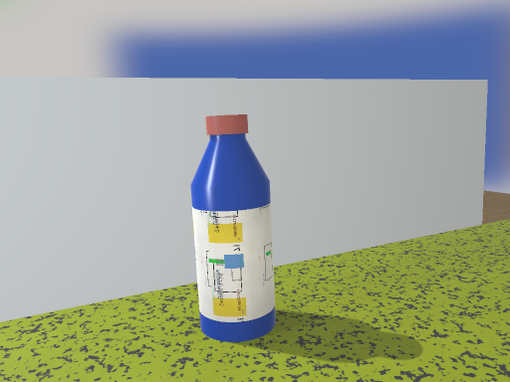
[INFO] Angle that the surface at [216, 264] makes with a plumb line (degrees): 0°
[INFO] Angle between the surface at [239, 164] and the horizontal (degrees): 63°
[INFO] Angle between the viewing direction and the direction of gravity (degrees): 81°
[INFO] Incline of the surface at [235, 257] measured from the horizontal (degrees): 90°
